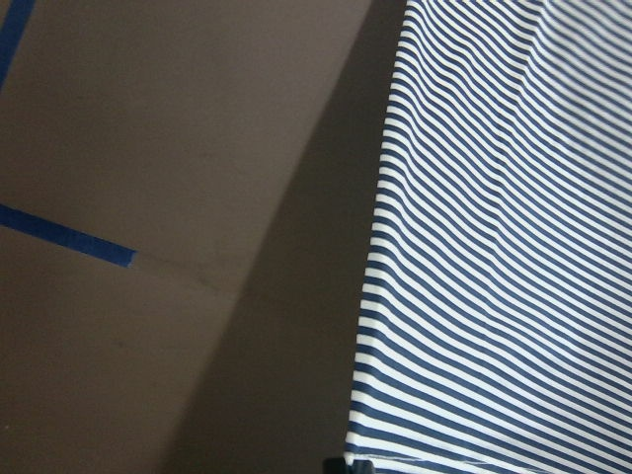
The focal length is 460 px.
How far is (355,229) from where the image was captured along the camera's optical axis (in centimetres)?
24.4

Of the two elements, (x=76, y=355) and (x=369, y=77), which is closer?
(x=76, y=355)

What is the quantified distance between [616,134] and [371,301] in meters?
0.21

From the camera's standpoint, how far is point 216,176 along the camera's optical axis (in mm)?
237

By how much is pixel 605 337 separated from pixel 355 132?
0.580 feet

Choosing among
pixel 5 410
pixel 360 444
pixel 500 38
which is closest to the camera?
pixel 360 444

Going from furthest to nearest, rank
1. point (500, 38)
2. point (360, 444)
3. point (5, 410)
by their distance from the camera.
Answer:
point (500, 38) > point (5, 410) > point (360, 444)

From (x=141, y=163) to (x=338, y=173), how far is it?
0.10 meters

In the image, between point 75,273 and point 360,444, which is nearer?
point 360,444

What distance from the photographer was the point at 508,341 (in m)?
0.23

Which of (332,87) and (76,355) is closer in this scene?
(76,355)

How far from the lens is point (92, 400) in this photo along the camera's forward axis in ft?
0.72

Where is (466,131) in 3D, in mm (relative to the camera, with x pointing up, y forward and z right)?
(58, 246, 80)

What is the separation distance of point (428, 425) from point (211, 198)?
0.15 meters

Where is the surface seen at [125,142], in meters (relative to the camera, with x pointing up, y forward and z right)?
(0.048, 0.229, -0.095)

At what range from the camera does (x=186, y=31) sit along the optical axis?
0.23 meters

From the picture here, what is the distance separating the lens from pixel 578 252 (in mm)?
260

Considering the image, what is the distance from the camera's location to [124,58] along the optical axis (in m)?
0.23

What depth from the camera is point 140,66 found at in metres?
0.23

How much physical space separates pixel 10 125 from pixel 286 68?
13.8 centimetres

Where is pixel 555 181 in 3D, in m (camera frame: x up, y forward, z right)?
(0.034, 0.266, 0.139)

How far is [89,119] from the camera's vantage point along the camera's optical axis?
22.6cm

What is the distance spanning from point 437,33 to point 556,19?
0.307 ft
